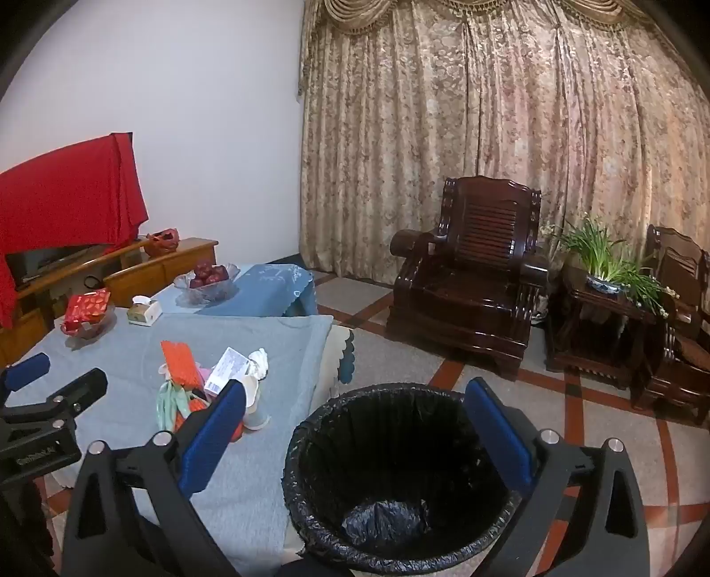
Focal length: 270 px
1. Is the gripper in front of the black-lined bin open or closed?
The gripper is open.
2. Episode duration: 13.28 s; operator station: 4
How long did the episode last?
The episode lasted 13.28 s.
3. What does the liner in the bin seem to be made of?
Thin plastic
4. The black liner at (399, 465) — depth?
Maybe 48.8 cm.
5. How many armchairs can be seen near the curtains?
Two armchairs
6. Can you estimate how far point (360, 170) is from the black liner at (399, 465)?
I'd say 232.0 cm.
